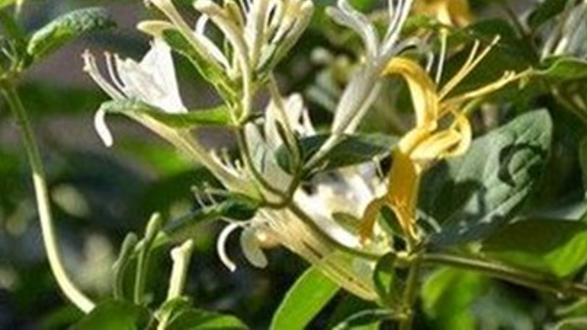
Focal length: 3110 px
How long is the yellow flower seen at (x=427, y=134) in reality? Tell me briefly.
It comes to about 2.0 inches.

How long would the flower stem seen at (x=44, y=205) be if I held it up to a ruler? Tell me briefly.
Maybe 2.3 inches.

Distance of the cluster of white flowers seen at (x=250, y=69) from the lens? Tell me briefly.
Roughly 27.0 inches.

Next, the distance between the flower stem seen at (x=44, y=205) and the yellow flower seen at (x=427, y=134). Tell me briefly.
Roughly 3.9 inches.

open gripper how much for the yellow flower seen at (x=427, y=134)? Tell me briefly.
I'd put it at 1.0 inches.

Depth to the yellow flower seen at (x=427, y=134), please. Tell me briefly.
Depth: 28.2 inches.

